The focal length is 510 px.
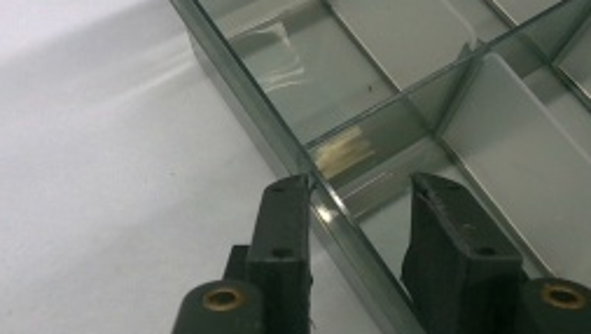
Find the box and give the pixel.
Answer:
[526,78]

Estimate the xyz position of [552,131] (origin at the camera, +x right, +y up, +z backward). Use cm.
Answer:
(5.4, 0.7, -10.4)

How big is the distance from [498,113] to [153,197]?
0.09 meters

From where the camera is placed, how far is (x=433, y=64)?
13.2 centimetres

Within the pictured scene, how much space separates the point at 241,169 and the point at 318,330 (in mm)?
50

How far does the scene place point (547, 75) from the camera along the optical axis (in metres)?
0.16

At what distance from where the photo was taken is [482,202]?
0.471ft

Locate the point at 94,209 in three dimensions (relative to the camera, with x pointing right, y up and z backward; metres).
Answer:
(-0.055, -0.012, -0.140)

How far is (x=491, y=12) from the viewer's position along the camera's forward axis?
0.561 feet

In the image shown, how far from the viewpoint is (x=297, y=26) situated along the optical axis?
0.546 ft

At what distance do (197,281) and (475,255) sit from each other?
0.08 meters

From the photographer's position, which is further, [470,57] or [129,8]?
[129,8]

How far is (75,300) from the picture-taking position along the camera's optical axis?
130 millimetres

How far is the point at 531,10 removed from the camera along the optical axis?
6.21 inches

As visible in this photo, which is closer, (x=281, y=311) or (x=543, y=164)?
(x=281, y=311)

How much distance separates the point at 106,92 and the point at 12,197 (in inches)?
1.57

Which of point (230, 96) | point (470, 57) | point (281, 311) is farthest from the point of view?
point (230, 96)

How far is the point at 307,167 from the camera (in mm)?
89
